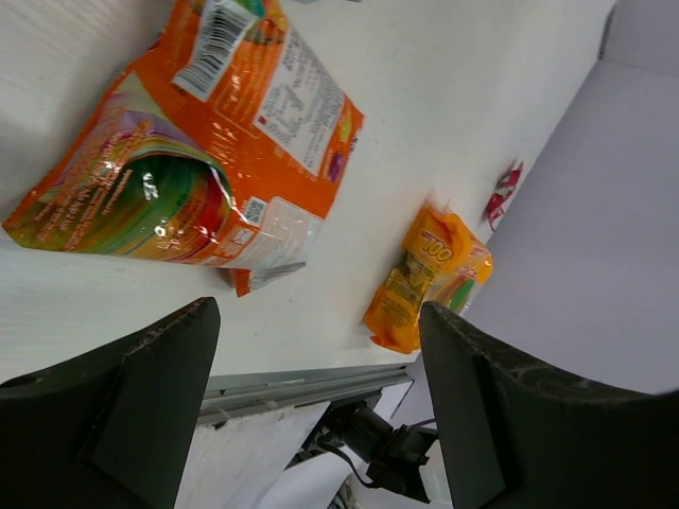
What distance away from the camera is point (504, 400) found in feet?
0.240

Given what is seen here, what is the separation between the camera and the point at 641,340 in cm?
70.6

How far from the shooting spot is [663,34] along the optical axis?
692mm

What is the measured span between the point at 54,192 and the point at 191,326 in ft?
0.247

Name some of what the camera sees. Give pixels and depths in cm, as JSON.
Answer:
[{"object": "pouch", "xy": [212, 158], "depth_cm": 15.7}]

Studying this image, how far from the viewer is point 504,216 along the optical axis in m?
0.834

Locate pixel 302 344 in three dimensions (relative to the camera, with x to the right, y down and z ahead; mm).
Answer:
(-27, 80, 389)

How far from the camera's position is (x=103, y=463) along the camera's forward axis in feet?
0.252

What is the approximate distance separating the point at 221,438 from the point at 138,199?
25.6cm

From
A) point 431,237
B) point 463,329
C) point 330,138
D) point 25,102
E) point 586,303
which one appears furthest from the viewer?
point 586,303

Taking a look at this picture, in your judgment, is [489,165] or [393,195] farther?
[489,165]

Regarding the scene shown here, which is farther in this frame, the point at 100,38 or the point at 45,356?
the point at 45,356

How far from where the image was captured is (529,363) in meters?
0.086

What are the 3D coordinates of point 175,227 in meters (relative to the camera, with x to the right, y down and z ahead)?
(-0.064, -0.013, 0.169)

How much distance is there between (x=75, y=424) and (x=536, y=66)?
0.598 meters

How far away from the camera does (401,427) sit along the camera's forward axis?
579 mm

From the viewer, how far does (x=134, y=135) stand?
0.474ft

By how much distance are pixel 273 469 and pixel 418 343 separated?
230 millimetres
